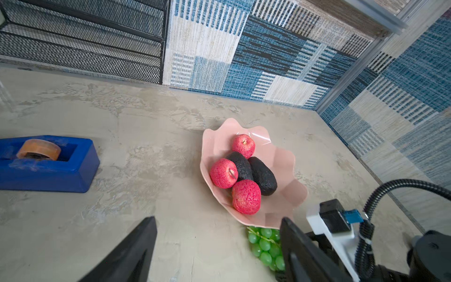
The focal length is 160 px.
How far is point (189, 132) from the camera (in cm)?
42.7
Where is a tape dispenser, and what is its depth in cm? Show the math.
Position in the image: (48, 171)
Opposite edges: (48, 191), (50, 135)
Size in pixels = sqrt((50 - 48)^2 + (191 - 135)^2) = 56 px
True size ≈ 8.1 cm
Depth = focal length * true size / size in pixels = 160 * 8.1 / 56 = 23.1 cm
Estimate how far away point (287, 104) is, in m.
0.774
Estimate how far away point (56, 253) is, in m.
0.212
